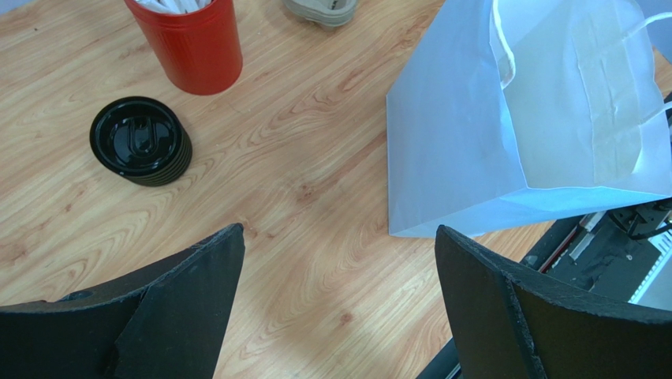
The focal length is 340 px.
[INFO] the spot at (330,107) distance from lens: 492 millimetres.
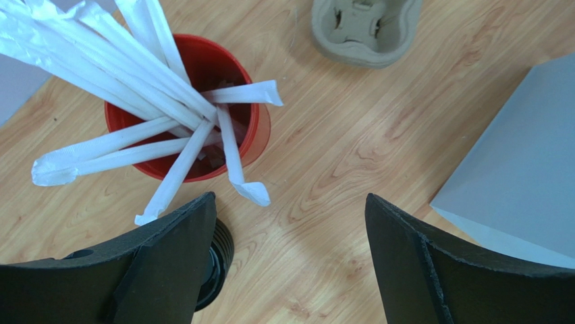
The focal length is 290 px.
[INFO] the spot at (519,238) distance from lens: 210 millimetres.
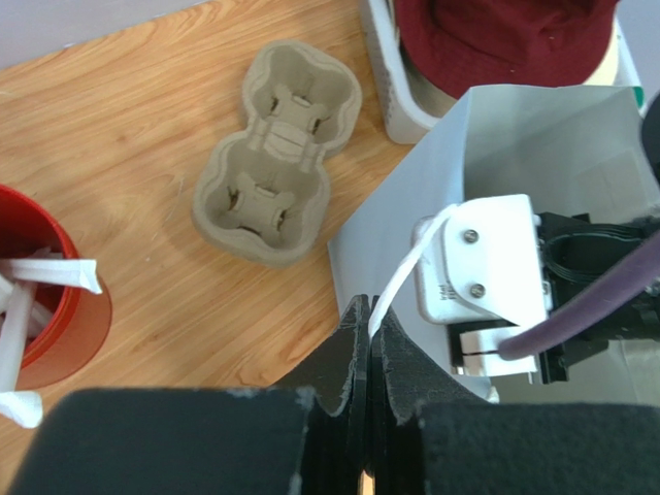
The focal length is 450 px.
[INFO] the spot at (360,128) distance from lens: 498 millimetres.
